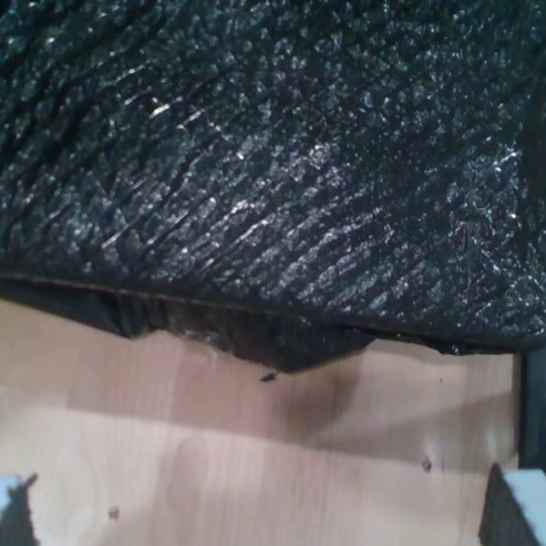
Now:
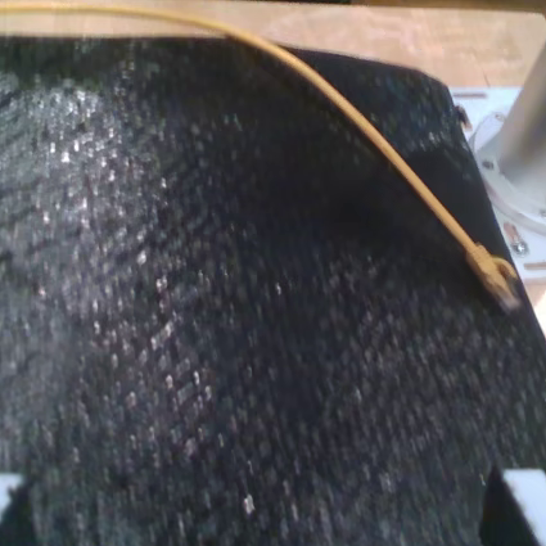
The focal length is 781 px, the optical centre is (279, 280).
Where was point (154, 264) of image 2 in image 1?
out of view
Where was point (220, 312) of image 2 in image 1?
out of view
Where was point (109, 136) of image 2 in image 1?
out of view
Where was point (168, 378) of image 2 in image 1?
out of view
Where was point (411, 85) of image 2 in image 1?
out of view
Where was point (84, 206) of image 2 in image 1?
out of view
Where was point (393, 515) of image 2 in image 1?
out of view
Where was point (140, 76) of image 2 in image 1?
out of view
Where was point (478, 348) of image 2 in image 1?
out of view
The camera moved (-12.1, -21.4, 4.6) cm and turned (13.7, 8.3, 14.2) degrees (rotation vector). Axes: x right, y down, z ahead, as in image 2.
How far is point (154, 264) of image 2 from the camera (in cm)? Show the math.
Same point in image 1: out of view, so can't triangulate
Estimated depth: about 40.6 cm
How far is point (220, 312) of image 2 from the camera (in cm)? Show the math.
Same point in image 1: out of view, so can't triangulate
Estimated depth: about 39.7 cm
